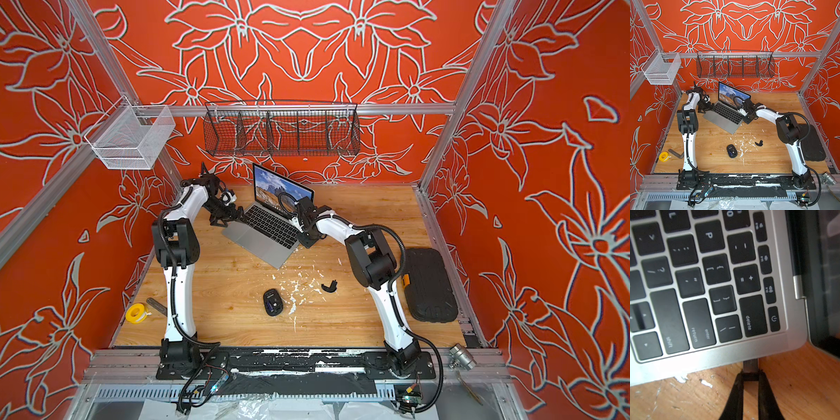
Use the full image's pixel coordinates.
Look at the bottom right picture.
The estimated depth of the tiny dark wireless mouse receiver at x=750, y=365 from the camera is 91mm.
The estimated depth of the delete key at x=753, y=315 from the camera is 82mm.
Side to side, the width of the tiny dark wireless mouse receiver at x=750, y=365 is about 12mm.
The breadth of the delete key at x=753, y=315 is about 16mm.
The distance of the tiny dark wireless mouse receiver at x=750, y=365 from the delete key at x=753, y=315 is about 38mm.
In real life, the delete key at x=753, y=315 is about 26mm long.
